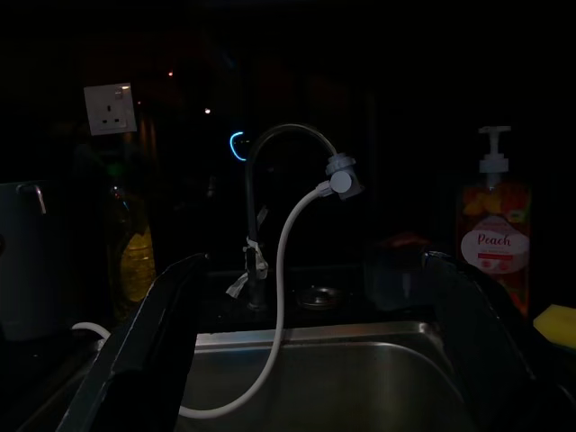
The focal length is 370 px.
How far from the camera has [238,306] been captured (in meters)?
0.59

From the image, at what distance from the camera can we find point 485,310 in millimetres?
76

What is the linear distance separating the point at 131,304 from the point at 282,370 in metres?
0.27

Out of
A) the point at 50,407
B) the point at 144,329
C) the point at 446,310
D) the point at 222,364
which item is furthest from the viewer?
the point at 222,364

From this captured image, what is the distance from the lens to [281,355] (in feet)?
1.74

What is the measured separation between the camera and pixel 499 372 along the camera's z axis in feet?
0.23

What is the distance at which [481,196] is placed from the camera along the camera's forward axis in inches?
17.65

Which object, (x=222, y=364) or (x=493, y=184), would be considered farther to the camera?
(x=222, y=364)

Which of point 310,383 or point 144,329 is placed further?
point 310,383

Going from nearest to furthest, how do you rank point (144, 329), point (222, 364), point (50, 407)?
point (144, 329) < point (50, 407) < point (222, 364)

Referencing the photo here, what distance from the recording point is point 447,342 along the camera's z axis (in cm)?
9.1

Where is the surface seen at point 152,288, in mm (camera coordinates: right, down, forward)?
(-30, 18, 83)

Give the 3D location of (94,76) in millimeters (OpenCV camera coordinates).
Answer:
(-315, -218, 597)

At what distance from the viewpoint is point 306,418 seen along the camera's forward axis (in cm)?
53.6

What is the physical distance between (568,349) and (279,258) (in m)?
0.36

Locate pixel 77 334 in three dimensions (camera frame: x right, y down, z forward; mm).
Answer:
(-315, 189, 548)

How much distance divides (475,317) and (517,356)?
1.4 cm

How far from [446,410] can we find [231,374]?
0.29 metres

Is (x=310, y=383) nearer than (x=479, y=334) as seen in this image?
No

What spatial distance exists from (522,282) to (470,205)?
0.369ft

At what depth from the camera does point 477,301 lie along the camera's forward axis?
80 mm

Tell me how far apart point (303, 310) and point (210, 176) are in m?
0.27

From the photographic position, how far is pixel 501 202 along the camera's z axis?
437mm
